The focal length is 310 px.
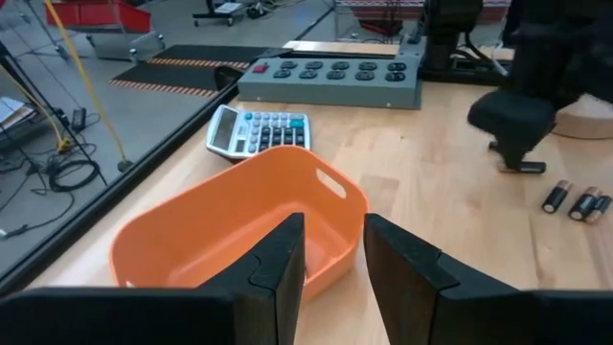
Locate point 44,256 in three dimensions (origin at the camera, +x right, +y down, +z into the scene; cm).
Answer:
(-30.6, 9.3, 35.4)

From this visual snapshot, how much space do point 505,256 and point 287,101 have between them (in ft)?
1.42

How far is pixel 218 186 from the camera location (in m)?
0.32

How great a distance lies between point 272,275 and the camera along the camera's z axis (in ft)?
0.21

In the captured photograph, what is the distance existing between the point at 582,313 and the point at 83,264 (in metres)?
0.45

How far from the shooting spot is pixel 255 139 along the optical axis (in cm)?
46.6

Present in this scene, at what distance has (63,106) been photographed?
2.97 metres

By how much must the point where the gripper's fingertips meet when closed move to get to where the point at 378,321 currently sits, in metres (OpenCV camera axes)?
(0.052, 0.110, 0.165)

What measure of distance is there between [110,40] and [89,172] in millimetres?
3132

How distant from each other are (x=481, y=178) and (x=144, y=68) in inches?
158.02

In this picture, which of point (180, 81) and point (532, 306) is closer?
point (532, 306)

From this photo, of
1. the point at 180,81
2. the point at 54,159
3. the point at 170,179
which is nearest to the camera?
the point at 170,179

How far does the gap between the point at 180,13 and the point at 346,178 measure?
5.95 meters

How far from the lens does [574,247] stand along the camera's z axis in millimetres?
305

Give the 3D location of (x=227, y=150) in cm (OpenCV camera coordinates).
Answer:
(-11.6, -3.6, 44.1)

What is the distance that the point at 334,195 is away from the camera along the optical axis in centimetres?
33.0

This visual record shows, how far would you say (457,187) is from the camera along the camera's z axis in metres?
0.38

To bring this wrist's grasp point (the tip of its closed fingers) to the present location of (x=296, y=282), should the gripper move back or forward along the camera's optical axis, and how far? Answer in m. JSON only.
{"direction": "back", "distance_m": 0.026}

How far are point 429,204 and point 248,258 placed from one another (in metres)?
0.34

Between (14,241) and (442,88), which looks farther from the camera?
(14,241)

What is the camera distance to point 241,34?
4138 millimetres

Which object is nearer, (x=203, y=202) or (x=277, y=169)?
(x=203, y=202)

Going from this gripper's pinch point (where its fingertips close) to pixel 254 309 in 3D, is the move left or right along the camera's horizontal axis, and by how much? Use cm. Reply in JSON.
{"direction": "left", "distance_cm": 1.8}

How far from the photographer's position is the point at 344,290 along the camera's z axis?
29.9 cm

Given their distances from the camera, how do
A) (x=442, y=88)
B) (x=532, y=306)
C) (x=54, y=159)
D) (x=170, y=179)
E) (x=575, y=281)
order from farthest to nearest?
1. (x=54, y=159)
2. (x=442, y=88)
3. (x=170, y=179)
4. (x=575, y=281)
5. (x=532, y=306)

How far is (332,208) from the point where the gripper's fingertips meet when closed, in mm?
233

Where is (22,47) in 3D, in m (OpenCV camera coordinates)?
(-3.920, -1.759, 4.206)
